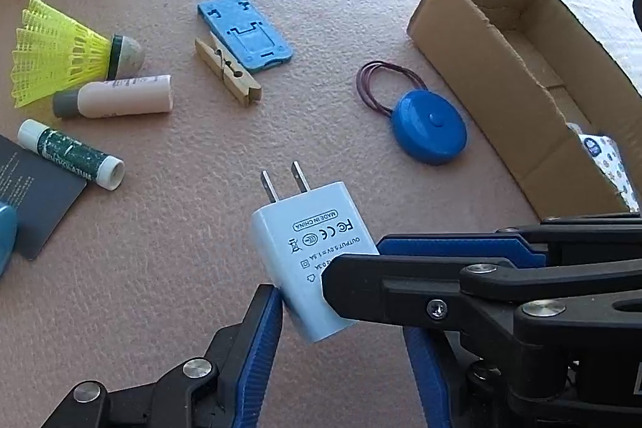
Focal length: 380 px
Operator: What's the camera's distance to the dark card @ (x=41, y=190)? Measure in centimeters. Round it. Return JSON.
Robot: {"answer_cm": 15}
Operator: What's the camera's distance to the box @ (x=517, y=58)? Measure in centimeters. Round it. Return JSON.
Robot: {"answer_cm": 20}
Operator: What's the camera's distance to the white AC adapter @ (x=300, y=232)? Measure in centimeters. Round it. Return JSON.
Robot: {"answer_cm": 12}
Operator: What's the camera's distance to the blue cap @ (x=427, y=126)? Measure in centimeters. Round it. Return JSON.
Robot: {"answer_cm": 22}
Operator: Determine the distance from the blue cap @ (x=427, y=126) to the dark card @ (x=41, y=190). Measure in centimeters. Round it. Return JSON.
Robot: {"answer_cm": 22}
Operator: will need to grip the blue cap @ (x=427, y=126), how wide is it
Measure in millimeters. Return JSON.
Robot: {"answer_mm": 48}
